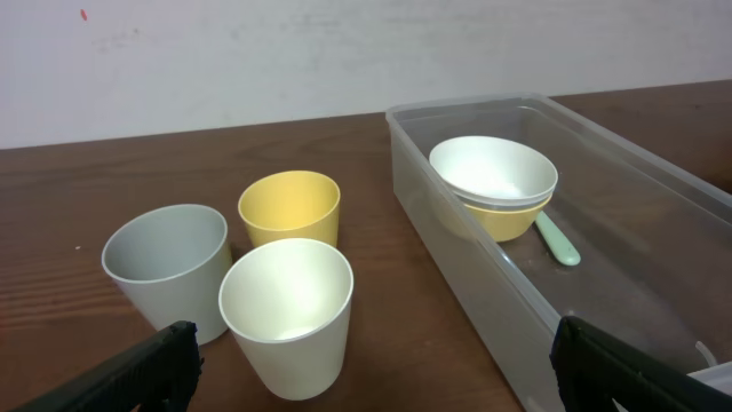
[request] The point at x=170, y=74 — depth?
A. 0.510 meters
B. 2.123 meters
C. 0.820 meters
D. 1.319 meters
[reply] A.
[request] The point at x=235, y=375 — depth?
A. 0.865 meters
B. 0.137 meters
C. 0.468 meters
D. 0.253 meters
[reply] D.
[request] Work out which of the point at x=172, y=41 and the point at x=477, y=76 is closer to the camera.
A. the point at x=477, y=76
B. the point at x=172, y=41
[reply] B.
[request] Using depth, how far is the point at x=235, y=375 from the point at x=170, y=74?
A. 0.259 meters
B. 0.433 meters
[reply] B.
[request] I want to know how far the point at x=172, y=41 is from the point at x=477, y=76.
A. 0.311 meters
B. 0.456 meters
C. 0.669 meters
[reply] B.
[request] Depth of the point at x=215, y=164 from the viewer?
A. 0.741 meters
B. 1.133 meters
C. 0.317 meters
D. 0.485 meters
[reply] D.
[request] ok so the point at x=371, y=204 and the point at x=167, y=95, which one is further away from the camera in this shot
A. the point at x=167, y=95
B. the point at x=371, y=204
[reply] A.
